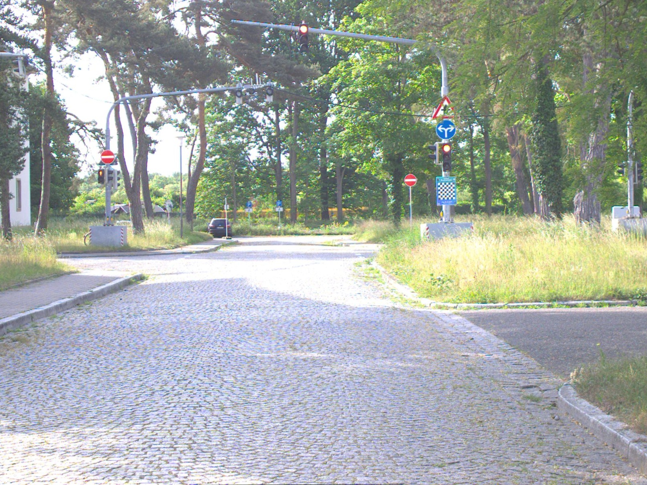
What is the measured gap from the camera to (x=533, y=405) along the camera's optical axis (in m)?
11.5

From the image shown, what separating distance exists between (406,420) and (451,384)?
2423 millimetres

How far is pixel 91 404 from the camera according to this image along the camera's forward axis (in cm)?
1125

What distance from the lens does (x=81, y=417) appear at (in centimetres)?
1042

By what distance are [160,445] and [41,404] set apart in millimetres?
2578

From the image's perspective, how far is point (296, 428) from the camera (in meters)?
9.83

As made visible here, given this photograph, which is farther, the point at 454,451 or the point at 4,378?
the point at 4,378

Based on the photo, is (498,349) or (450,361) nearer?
(450,361)

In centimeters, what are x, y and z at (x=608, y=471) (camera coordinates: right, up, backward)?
(177, -141, -861)

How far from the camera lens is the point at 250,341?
16.3 metres

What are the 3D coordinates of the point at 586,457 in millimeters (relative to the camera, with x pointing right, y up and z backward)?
(1697, -1380, -8980)

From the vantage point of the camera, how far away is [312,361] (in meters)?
14.2

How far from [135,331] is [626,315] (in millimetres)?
7027

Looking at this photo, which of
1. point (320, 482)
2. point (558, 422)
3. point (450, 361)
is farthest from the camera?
point (450, 361)

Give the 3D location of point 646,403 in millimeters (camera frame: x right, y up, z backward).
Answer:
(2269, -1126, -9770)

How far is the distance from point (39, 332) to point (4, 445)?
9.84 metres

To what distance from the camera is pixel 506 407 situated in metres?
11.2

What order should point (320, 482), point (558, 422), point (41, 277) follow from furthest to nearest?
point (41, 277)
point (558, 422)
point (320, 482)

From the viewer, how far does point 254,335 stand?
17167 millimetres

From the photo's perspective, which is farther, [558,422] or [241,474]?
[558,422]

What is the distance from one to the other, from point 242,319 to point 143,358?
200 inches

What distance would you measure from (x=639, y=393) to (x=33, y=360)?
7.16m

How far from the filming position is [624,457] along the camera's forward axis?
9093mm
